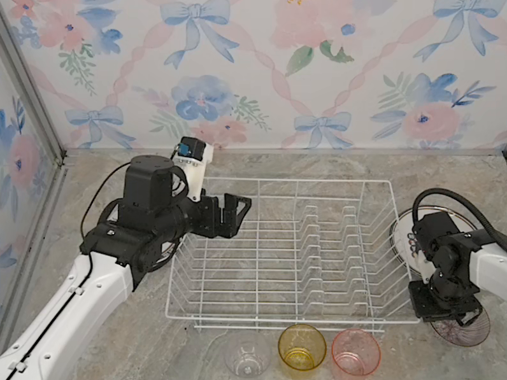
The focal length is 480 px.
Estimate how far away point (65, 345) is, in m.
0.466
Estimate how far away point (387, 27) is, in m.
1.004
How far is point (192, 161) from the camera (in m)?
0.698
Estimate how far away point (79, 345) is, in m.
0.490
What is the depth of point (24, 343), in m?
0.459
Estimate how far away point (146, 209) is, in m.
0.606
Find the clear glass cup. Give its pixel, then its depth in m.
(207, 291), 0.971 m
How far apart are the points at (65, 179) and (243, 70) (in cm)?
52.6
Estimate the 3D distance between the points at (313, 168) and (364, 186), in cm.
13.4
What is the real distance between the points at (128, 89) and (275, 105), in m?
0.351
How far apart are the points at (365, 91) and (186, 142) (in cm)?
58.7
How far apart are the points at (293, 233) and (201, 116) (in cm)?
37.9
